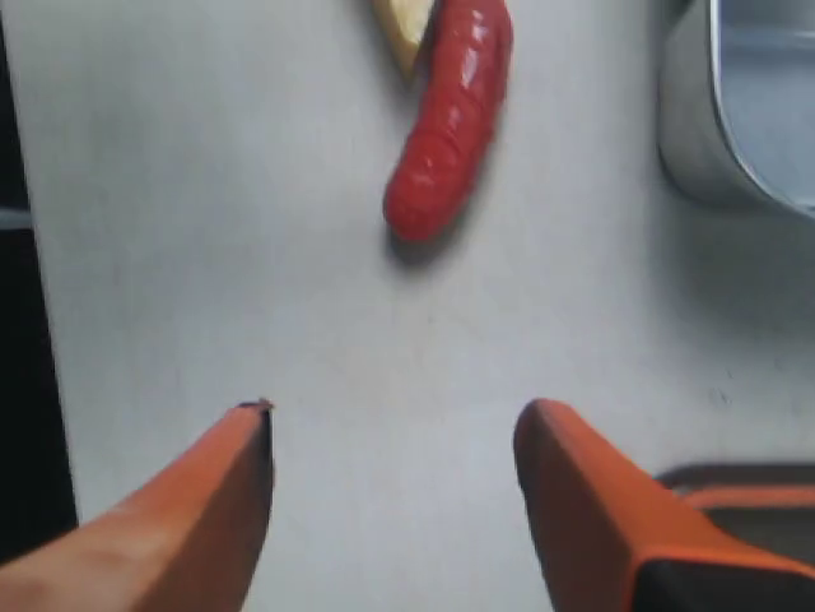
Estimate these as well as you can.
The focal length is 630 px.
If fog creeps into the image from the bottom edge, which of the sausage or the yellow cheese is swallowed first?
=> the sausage
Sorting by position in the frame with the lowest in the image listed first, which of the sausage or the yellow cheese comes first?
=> the sausage
